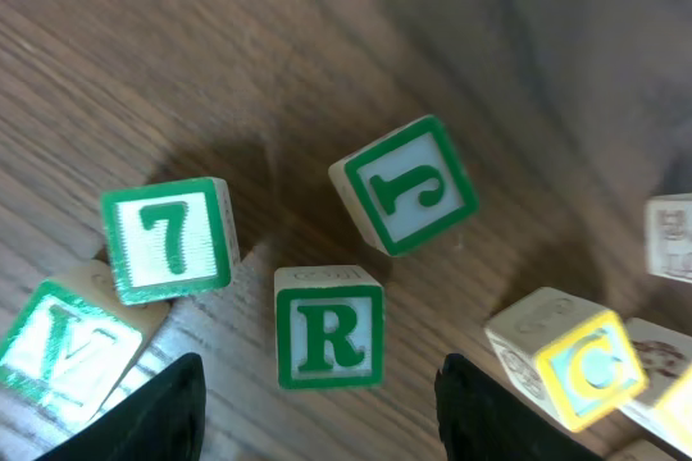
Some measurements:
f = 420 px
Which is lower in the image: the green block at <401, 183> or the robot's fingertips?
the robot's fingertips
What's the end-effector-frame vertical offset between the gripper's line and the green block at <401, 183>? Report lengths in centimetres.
up 3.4
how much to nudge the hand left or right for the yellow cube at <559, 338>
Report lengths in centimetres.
right 7.3
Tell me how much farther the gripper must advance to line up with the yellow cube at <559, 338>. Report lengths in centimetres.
2.6
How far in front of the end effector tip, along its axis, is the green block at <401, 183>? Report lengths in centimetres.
3.6
